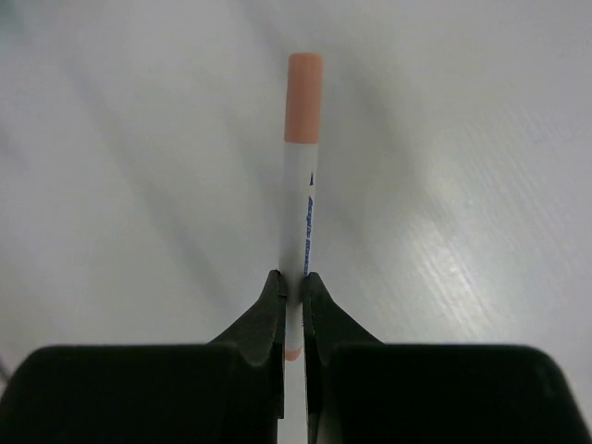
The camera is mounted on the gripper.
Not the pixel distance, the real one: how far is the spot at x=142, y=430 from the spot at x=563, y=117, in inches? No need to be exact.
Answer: Looks like 9 in.
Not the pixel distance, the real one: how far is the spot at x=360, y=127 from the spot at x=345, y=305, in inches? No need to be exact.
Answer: Looks like 4 in.
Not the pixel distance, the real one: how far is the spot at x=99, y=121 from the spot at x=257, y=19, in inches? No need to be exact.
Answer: Looks like 5 in.
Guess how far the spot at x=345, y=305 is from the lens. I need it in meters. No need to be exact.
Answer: Depth: 0.24 m.
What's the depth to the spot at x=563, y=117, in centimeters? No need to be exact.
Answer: Roughly 19 cm from the viewpoint.
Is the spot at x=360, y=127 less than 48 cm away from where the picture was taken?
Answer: Yes
